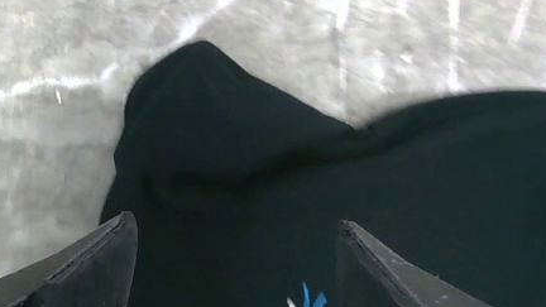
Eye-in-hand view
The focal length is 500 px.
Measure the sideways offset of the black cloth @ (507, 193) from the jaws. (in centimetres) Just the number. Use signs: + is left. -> -20.3
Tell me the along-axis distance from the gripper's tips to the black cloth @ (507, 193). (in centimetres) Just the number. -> 15.4
